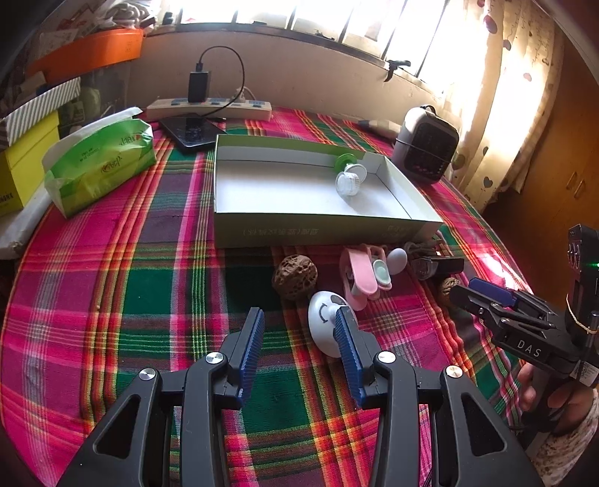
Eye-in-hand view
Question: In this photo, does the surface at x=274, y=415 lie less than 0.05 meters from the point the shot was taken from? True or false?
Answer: false

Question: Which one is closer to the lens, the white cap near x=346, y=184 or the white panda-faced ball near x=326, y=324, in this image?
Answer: It's the white panda-faced ball.

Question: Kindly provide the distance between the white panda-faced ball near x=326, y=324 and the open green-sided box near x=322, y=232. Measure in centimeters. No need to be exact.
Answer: My estimate is 8 centimeters.

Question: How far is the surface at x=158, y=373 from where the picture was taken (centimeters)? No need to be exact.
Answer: The camera is 6 centimeters from the surface at x=158, y=373.

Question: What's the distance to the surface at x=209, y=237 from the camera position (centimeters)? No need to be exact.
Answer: Somewhere near 18 centimeters.

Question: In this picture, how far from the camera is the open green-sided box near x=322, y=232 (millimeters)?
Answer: The camera is 186 millimeters from the open green-sided box near x=322, y=232.

